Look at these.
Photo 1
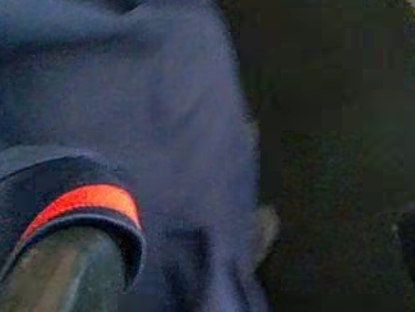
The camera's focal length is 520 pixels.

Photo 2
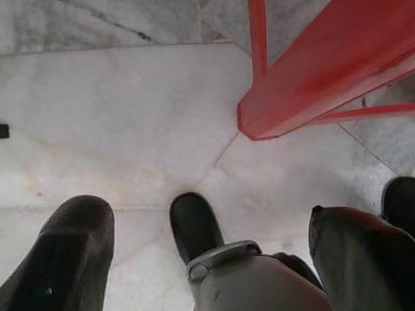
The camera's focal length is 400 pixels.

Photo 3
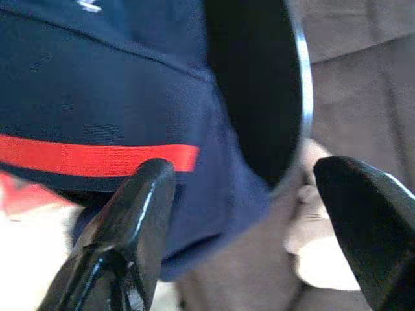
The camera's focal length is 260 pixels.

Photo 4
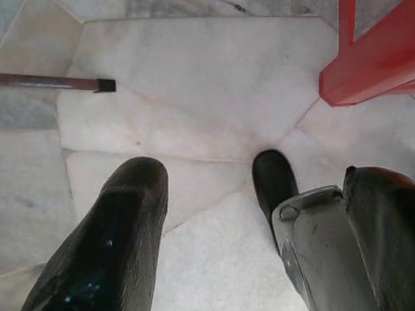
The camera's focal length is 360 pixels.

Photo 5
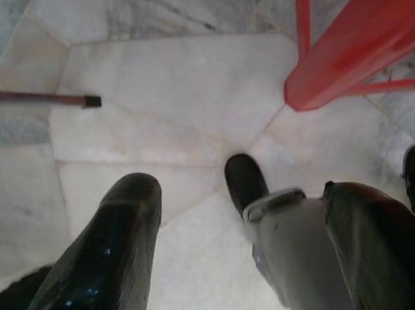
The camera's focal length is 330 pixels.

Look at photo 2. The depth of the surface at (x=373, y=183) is 25.7 inches.
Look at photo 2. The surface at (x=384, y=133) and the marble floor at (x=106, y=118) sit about 17.4 inches from each other.
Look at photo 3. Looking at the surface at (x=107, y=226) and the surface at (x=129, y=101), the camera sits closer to the surface at (x=107, y=226).
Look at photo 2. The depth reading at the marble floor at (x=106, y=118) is 24.5 inches.
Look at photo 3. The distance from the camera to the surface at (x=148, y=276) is 2.6 inches.
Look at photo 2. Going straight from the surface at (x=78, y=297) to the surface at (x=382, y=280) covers 2.1 inches.
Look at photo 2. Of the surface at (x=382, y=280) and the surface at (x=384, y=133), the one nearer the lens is the surface at (x=382, y=280).
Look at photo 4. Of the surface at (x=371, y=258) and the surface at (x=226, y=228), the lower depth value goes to the surface at (x=371, y=258).
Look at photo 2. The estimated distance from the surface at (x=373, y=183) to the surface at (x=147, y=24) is 17.2 inches.
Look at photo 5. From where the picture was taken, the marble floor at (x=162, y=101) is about 25.4 inches away.
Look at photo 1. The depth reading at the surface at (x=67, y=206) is 3.7 inches.
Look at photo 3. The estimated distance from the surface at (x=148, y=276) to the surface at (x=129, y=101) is 3.2 inches.
